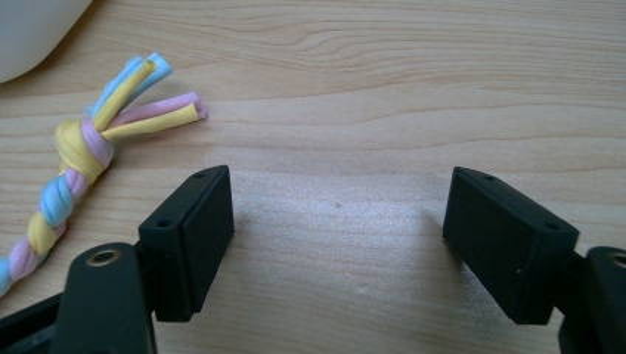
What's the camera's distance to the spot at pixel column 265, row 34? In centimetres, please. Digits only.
14.9
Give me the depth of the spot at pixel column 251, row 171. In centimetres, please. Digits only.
11.4
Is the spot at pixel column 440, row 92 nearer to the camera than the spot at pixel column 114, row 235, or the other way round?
spot at pixel column 114, row 235
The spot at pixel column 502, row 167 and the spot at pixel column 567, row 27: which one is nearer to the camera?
spot at pixel column 502, row 167
